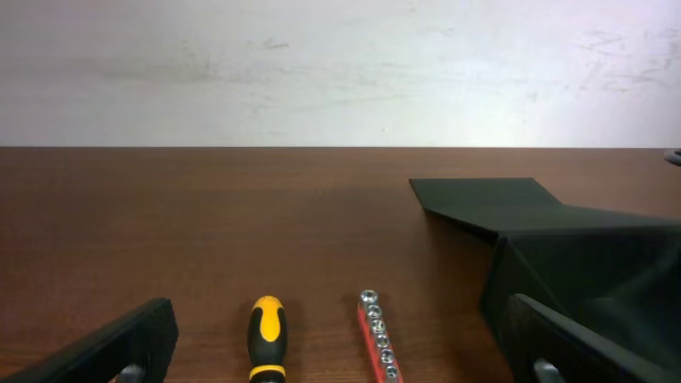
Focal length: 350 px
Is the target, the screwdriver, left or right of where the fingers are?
My answer: left.
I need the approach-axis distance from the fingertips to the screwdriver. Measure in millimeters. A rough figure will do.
About 121 mm.
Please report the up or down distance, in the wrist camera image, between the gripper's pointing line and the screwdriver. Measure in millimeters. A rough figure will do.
Just 128 mm down.
